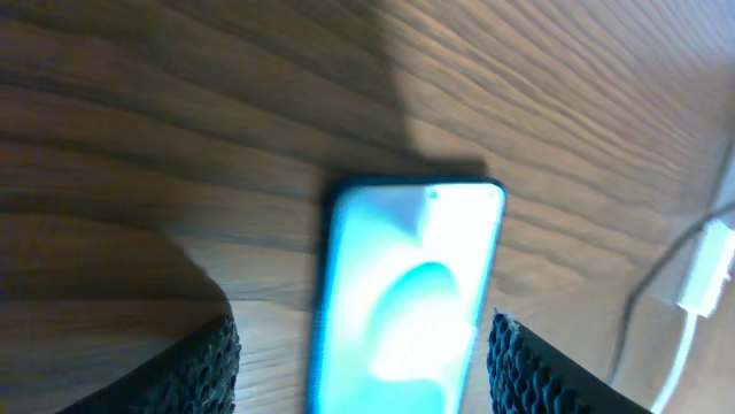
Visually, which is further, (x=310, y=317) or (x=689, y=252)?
(x=689, y=252)

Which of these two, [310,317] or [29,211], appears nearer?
[29,211]

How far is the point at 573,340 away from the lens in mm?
256

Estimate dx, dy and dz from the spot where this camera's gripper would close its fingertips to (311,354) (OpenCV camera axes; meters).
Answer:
(-0.017, 0.012, 0.020)

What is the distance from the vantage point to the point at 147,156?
0.246 feet

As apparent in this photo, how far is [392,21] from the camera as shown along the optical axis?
10.2 centimetres

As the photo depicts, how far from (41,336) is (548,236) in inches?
7.76

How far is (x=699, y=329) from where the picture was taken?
2.027 ft

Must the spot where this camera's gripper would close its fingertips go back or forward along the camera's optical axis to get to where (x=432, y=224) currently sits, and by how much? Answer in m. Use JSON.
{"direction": "forward", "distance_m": 0.025}

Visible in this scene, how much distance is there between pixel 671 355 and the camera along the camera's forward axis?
0.51 m

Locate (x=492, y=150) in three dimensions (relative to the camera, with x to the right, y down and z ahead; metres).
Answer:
(0.047, -0.022, 0.144)

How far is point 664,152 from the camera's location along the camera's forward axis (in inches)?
10.73

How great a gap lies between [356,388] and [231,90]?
0.10m

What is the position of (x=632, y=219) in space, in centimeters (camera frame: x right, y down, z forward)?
(18.8, 0.8, 26.6)

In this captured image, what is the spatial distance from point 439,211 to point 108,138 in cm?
8.9

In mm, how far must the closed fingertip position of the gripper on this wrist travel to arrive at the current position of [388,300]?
23

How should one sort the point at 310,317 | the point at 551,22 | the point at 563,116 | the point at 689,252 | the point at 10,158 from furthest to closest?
the point at 689,252
the point at 563,116
the point at 551,22
the point at 310,317
the point at 10,158

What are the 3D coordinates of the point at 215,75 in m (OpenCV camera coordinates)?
(-0.033, -0.028, 0.079)

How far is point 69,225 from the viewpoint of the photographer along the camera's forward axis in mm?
70

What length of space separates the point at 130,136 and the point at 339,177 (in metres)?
0.05

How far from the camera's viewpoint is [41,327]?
0.07 metres

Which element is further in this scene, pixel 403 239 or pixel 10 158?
pixel 403 239

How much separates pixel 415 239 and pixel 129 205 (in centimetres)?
7.6

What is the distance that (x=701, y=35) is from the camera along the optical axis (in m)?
0.26

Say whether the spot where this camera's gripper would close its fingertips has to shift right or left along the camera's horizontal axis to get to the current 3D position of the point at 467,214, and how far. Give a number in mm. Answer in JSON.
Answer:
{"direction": "right", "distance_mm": 35}

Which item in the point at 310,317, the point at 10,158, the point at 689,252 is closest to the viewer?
the point at 10,158

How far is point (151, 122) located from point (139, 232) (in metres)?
0.02
